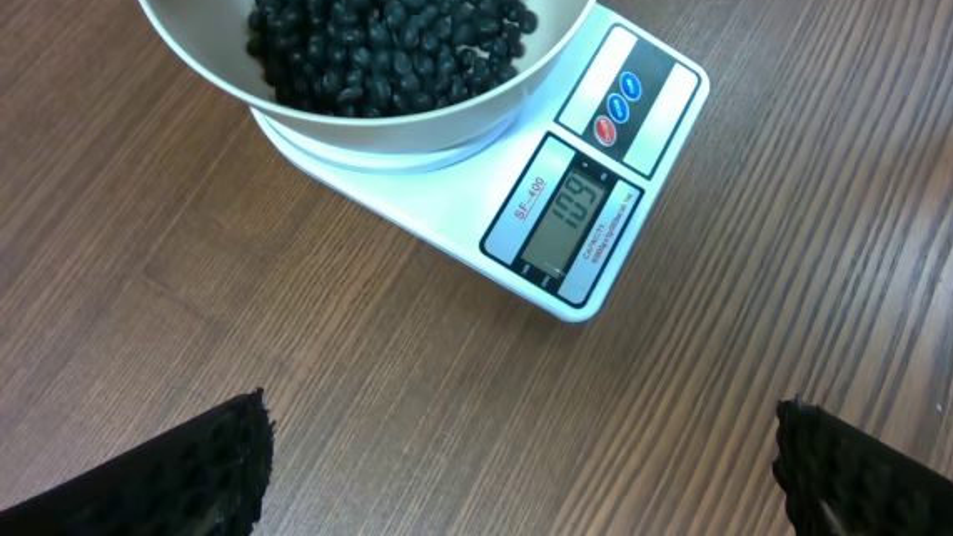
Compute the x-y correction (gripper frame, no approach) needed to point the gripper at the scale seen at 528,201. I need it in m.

left 0.003 meters, down 0.024 meters

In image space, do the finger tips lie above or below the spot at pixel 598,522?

above

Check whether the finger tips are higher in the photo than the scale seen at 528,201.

no

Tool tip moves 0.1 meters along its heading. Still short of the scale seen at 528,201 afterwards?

yes

